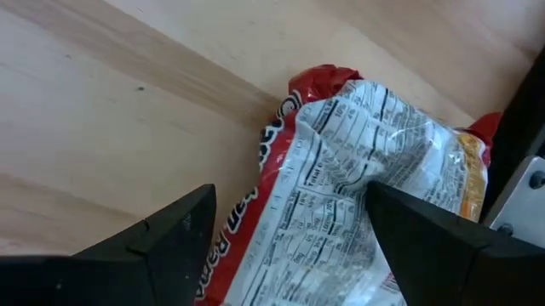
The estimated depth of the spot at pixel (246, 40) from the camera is 0.12 metres.
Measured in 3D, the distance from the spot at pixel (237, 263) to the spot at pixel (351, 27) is 0.11 metres.
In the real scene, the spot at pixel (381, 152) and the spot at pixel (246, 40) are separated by 0.07 metres, point to point.
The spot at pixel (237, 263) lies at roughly 0.10 metres from the camera.
